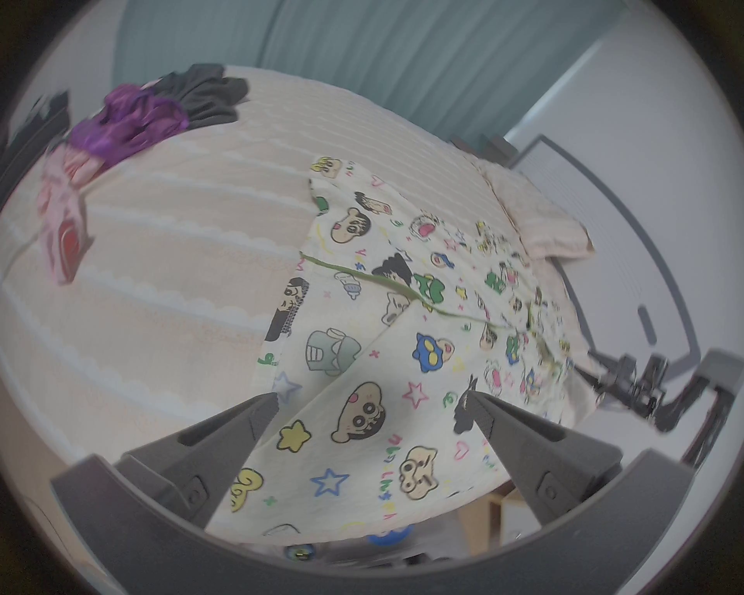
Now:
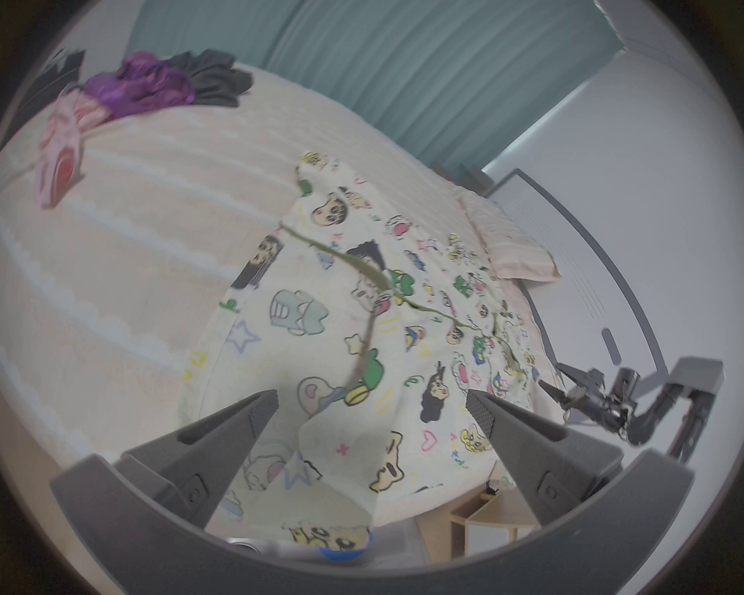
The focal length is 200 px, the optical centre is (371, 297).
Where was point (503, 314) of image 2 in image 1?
[537, 303]
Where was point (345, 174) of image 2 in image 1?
[360, 178]
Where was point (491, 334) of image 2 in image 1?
[525, 328]
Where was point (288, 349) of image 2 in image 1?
[328, 390]
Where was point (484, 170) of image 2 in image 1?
[506, 138]
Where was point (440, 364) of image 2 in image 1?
[472, 377]
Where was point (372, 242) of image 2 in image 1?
[397, 255]
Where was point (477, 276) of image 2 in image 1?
[509, 264]
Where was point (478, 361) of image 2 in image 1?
[511, 362]
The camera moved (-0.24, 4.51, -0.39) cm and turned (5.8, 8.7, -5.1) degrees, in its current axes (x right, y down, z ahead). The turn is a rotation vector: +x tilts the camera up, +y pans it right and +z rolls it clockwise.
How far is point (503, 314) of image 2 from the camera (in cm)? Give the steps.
In image 1: (537, 303)
Lens distortion: too large to triangulate
Estimated depth: about 41.0 cm
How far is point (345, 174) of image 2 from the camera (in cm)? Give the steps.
In image 1: (360, 178)
Lens distortion: too large to triangulate
Estimated depth: about 29.8 cm
